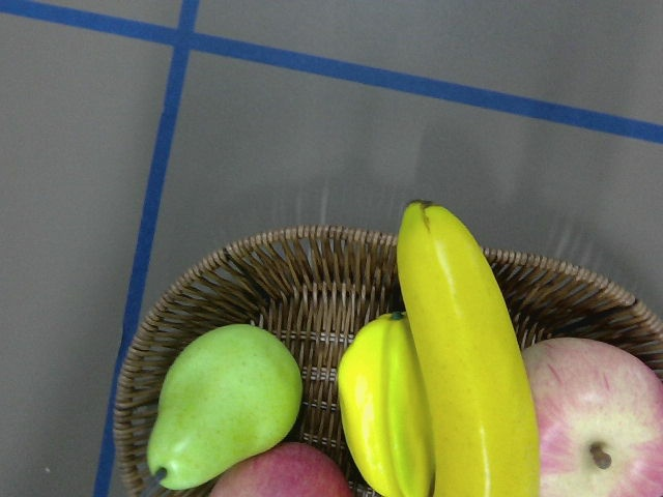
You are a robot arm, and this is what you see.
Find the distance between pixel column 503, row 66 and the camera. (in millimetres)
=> Pixel column 503, row 66 sits about 268 millimetres away.
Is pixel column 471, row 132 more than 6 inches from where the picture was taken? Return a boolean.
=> true
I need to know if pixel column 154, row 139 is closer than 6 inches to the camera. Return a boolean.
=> false
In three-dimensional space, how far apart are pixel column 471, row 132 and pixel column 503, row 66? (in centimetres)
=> About 3.9 centimetres apart.
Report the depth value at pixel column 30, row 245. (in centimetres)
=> The depth is 30.3 centimetres.
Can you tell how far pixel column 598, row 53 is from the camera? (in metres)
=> 0.263 metres.
